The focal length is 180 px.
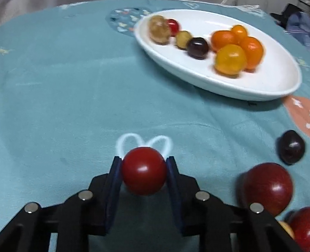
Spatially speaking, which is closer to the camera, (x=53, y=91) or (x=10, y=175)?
(x=10, y=175)

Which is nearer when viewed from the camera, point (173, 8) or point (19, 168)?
point (19, 168)

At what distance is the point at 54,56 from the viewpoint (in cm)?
22.2

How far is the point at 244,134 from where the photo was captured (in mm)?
159

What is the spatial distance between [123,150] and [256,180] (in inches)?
3.96

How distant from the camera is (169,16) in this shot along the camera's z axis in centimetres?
28.3

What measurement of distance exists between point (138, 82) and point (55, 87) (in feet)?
0.315

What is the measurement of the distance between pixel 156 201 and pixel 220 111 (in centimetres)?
10.9

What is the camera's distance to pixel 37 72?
0.196 m

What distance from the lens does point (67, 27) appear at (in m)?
0.289

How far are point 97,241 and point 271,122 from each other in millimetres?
197

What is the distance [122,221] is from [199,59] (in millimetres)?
211

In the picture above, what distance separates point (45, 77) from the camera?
19.2 centimetres

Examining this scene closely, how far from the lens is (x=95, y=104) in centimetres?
17.1

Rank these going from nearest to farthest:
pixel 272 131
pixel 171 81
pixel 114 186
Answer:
1. pixel 114 186
2. pixel 272 131
3. pixel 171 81

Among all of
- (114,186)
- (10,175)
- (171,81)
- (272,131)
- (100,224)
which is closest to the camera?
(100,224)

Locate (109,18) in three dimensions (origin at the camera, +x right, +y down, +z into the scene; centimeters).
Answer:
(-8.6, -20.9, 30.3)

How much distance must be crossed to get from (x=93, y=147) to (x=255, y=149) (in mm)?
142

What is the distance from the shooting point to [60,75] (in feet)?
0.641

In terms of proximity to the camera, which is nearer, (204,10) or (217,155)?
(217,155)

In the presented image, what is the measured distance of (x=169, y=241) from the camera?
103mm

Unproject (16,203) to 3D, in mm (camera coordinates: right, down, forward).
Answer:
(-105, 62, 102)

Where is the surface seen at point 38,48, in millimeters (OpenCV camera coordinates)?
(-192, -127, 238)
